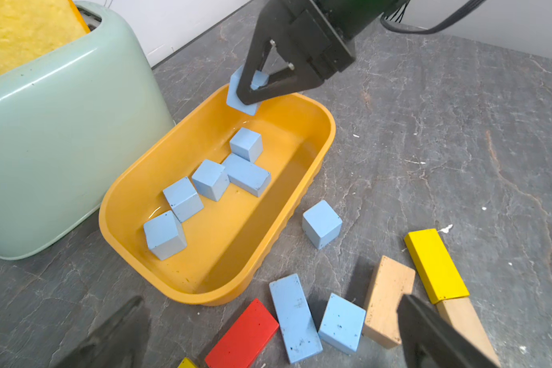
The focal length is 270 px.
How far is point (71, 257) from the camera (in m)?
0.288
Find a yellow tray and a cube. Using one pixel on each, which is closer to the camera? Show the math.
Yellow tray: at (233, 231), depth ≈ 29.5 cm
Cube: at (342, 323), depth ≈ 21.5 cm
Compare the depths: 21.5 < 29.5
Answer: cube
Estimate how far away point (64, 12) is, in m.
0.242
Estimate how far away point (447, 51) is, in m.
0.497
